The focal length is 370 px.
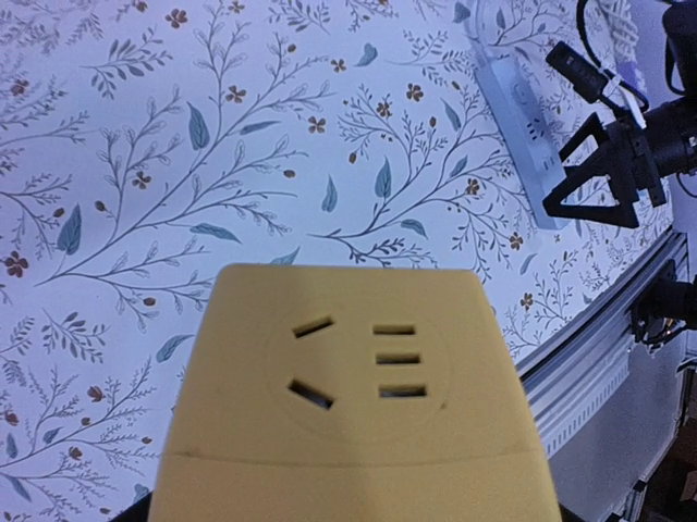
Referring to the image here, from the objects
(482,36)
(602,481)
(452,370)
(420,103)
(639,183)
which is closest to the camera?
(452,370)

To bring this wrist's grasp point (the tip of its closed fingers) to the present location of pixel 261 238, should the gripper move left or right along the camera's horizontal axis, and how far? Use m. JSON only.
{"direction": "left", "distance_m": 0.056}

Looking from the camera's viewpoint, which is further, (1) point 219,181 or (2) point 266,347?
(1) point 219,181

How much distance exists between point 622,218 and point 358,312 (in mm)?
262

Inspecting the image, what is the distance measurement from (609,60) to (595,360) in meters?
0.445

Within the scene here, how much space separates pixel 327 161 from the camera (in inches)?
10.29

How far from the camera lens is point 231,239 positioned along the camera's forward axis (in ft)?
0.784

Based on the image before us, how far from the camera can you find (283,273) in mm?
75

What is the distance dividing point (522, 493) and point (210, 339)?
5.6cm

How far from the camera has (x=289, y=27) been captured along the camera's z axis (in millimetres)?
246

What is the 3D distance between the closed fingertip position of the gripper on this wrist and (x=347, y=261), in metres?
0.184

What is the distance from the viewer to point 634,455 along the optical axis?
0.505 meters

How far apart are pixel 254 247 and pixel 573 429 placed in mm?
459

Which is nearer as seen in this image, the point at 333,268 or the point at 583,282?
the point at 333,268

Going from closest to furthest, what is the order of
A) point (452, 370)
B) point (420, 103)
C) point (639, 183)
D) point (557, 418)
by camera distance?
point (452, 370) < point (639, 183) < point (420, 103) < point (557, 418)

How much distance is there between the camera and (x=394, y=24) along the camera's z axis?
0.278m

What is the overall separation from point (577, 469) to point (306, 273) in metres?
0.579

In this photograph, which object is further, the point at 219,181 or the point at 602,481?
the point at 602,481

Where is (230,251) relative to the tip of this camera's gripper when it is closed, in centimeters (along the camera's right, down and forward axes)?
(-7.6, -5.5, 14.7)

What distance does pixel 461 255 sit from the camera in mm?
307

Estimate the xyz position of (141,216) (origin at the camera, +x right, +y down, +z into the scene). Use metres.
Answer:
(-0.133, -0.025, 0.216)

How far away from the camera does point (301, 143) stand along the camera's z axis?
0.833ft

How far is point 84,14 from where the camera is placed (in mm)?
187

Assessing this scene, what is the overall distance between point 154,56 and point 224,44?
0.052 meters

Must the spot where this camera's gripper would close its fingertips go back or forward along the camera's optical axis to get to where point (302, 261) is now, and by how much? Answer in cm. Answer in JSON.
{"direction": "forward", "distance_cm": 17.1}

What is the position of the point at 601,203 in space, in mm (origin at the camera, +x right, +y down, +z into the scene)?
(328, -66, 395)

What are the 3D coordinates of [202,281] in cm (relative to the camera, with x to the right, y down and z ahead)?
(-9.4, 1.7, 23.3)
